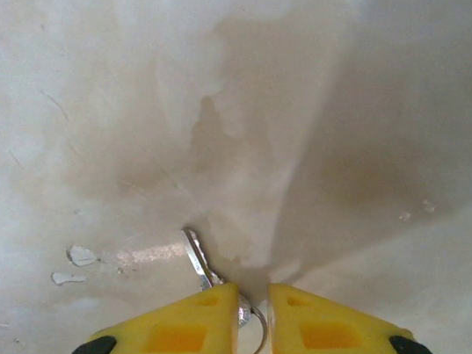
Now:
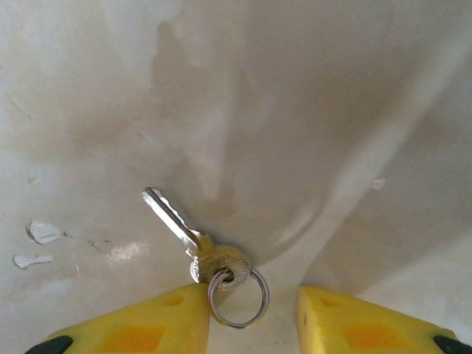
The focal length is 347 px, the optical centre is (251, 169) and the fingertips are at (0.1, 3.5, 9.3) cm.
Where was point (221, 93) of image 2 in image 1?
[249, 159]
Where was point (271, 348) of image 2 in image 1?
out of view
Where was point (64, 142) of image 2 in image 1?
[110, 184]
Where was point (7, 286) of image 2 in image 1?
[43, 298]
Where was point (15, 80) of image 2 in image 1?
[76, 129]
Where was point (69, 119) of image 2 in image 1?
[117, 166]
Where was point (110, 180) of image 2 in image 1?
[144, 218]
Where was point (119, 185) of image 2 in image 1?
[151, 223]
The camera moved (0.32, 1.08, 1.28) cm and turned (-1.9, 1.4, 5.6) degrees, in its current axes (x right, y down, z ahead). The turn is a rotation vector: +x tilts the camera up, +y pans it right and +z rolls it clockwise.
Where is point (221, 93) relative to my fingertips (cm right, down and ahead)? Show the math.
Same point in image 1: (249, 159)
Lens distortion: small
Without the rotation = (249, 159) rotated by (1.9, -1.4, -5.6) degrees = (239, 148)
Shift in y = 148 - 93 = 55 px
Pixels from centre = 148 - 169 = -21 px
Depth = (focal length * move down - pixels from centre * move ahead) / shift = (347 * 1.08 - (-21) * 1.28) / 55 = (374.76 - (-26.88)) / 55 = 401.64 / 55 = 7.3 cm
Right of the camera = (x - centre x) * depth / focal length = (221 - 251) * 7.3 / 347 = -0.6 cm
Down from the camera = (y - centre y) * depth / focal length = (93 - 169) * 7.3 / 347 = -1.6 cm
From the fingertips = (right, down, depth) - fingertips = (-0.6, -1.6, 7.3) - (0.1, 3.5, 9.3) = (-0.7, -5.1, -2.0) cm
Between the fingers? no
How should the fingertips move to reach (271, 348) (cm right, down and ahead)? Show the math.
Same point in image 1: out of view, so can't triangulate
Estimated depth ~ 9.7 cm
Right of the camera = (x - centre x) * depth / focal length = (271 - 251) * 9.7 / 347 = 0.6 cm
Down from the camera = (y - centre y) * depth / focal length = (348 - 169) * 9.7 / 347 = 5.0 cm
From the fingertips = (right, down, depth) - fingertips = (0.6, 5.0, 9.7) - (0.1, 3.5, 9.3) = (0.5, 1.5, 0.4) cm
Between the fingers? maybe
